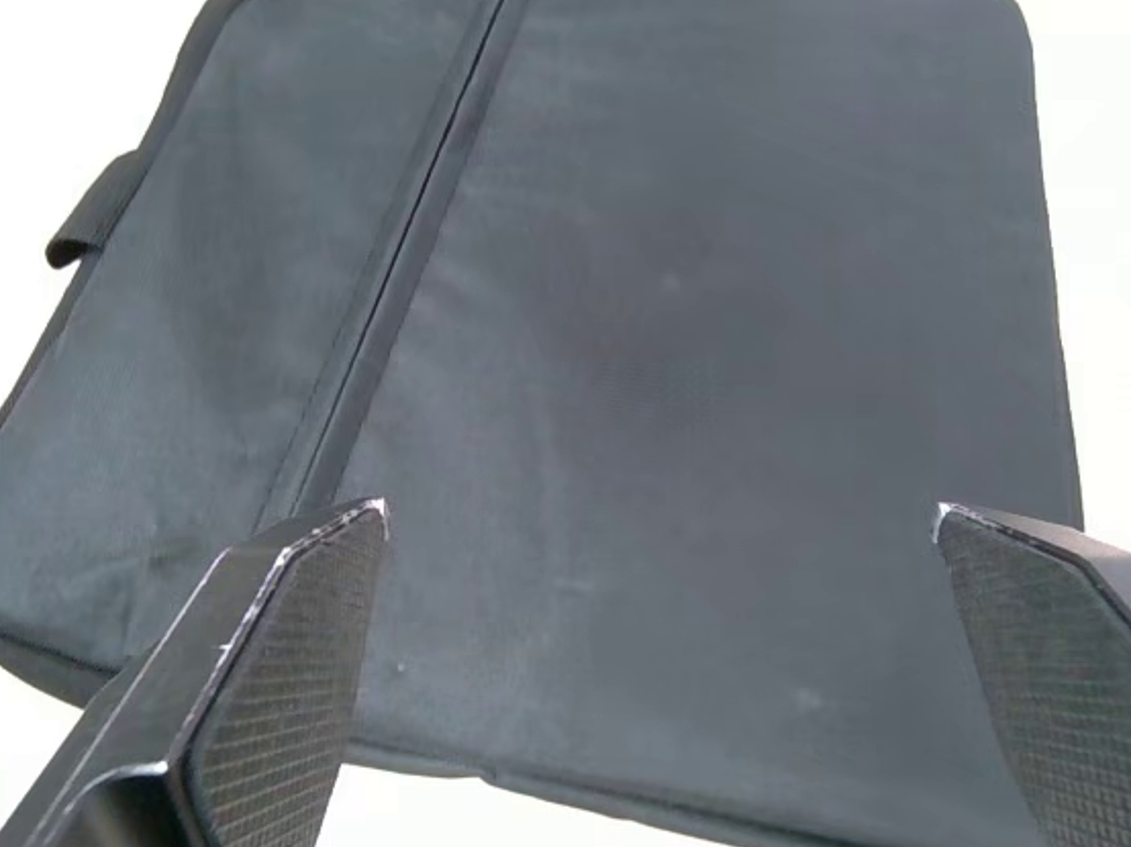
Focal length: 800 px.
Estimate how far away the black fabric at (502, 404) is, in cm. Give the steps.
Real span ≈ 30.4 cm
Edge pixels: (26, 378), (1069, 436)
Apparent span = √((1069 - 26)² + (436 - 378)²) = 1045 px
Distance from the camera = focal length · real span / apparent span = 800 · 30.4 / 1045 = 23.3 cm
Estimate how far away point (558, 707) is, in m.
0.187
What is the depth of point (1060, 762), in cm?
7.8
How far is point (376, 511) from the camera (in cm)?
10.2
